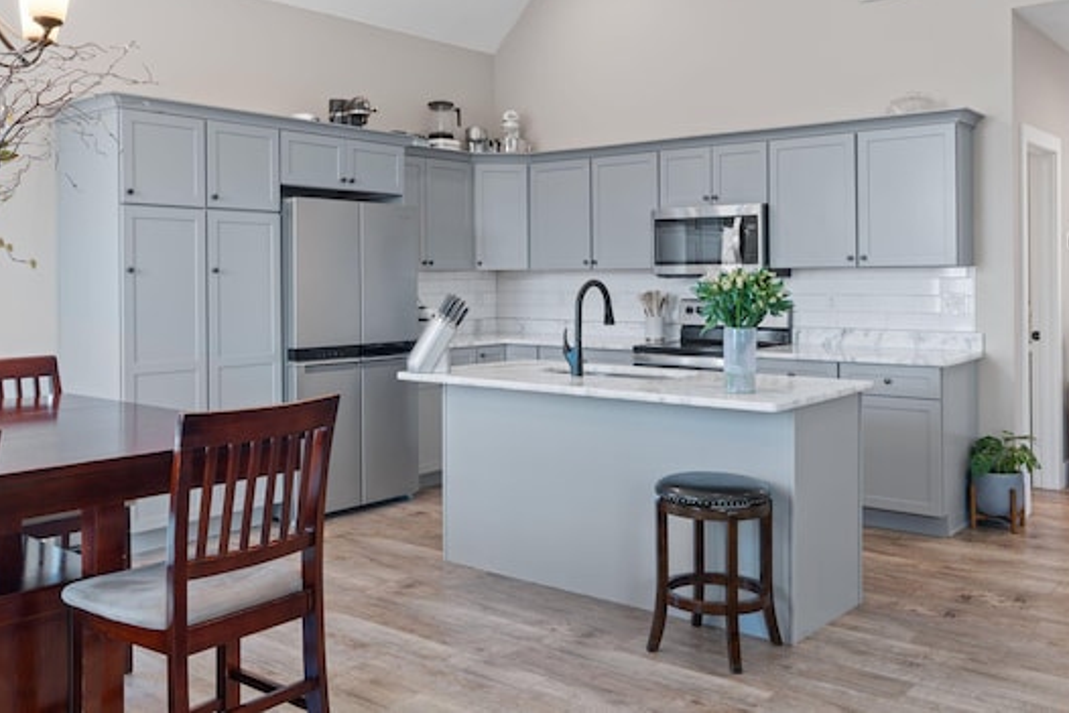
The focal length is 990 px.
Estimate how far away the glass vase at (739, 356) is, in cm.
366.4
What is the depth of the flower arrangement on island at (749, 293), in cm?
370.1
